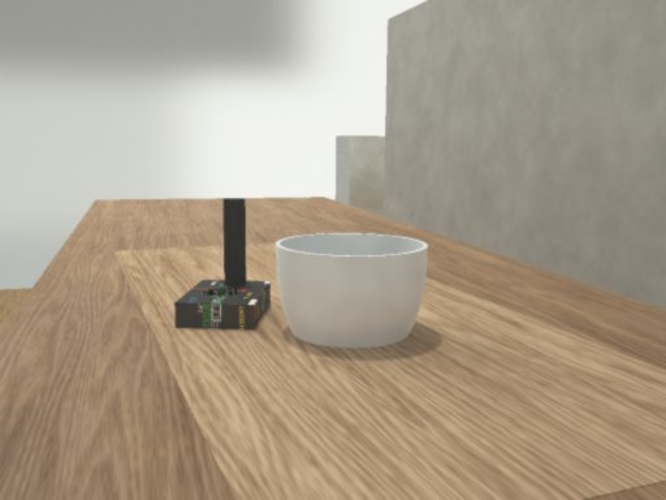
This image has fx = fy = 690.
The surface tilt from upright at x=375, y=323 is 15 degrees.
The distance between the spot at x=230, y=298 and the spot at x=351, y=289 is 11.3 cm.
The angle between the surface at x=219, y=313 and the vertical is 0 degrees.
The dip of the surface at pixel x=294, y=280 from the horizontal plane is 87 degrees.
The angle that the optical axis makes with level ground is 9 degrees.
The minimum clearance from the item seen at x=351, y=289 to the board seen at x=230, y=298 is 1.9 cm.
